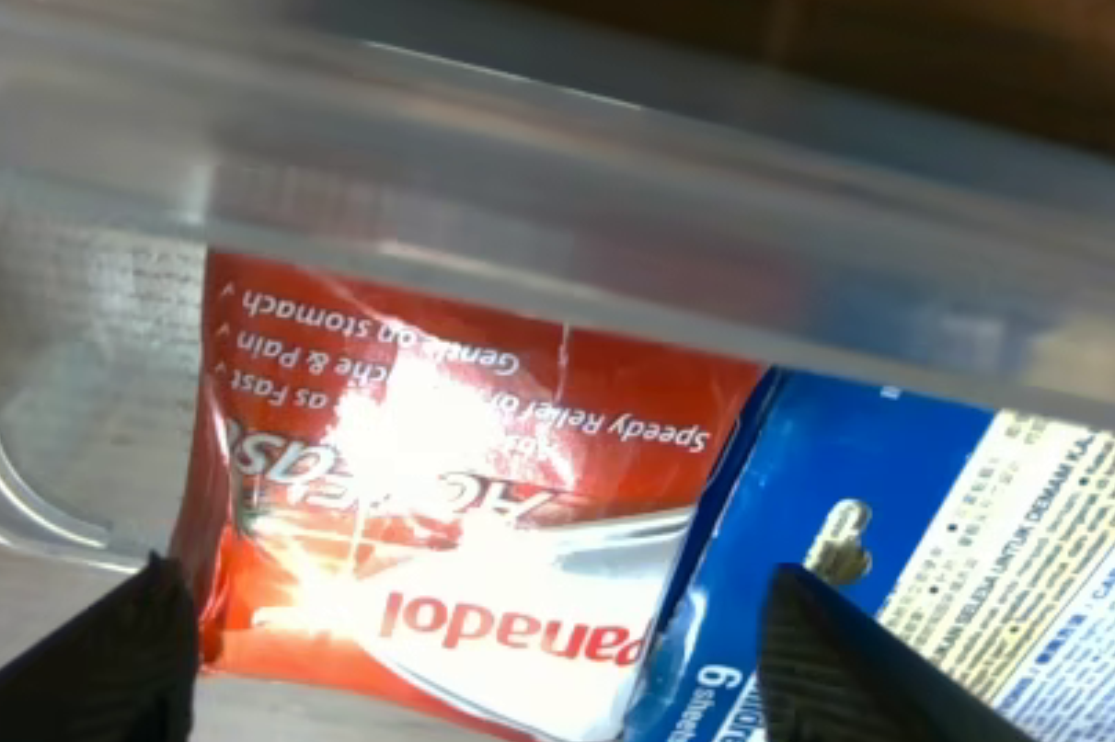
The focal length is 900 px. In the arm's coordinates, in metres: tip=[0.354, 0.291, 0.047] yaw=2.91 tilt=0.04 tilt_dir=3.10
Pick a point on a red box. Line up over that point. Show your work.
Red box: pixel (434, 533)
Going straight down, the gripper lands at: (471, 535)
Error right in the picture: about -0.005 m
Error up in the picture: about 0.000 m
Picture right, in the arm's axes = (cos(yaw), sin(yaw)) = (cos(2.91), sin(2.91)) = (-0.973, 0.230)
Picture up, in the arm's axes = (-sin(yaw), cos(yaw)) = (-0.230, -0.973)
Move = error right * picture right + error up * picture up = -0.005 * (-0.973, 0.230) + 0.000 * (-0.230, -0.973) = (0.005, -0.001) m
Target = tip + move = (0.354, 0.291) + (0.005, -0.001) = (0.359, 0.290) m
Length of the move = sqrt(0.005^2 + (-0.001)^2) = 0.005 m
Lined up before moving (within 0.02 m)? 0.005 < 0.02, so yes
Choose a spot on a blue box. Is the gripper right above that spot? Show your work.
Blue box: pixel (1039, 586)
Going straight down, the gripper lands at: (471, 535)
Error right in the picture: about 0.087 m
Error up in the picture: about -0.023 m
Picture right, in the arm's axes = (cos(yaw), sin(yaw)) = (cos(2.91), sin(2.91)) = (-0.973, 0.230)
Picture up, in the arm's axes = (-sin(yaw), cos(yaw)) = (-0.230, -0.973)
Move = error right * picture right + error up * picture up = 0.087 * (-0.973, 0.230) + (-0.023) * (-0.230, -0.973) = (-0.079, 0.042) m
Target = tip + move = (0.354, 0.291) + (-0.079, 0.042) = (0.275, 0.333) m
Length of the move = sqrt((-0.079)^2 + 0.042^2) = 0.089 m
Lined up (within 0.02 m)? 0.089 >= 0.02, so no
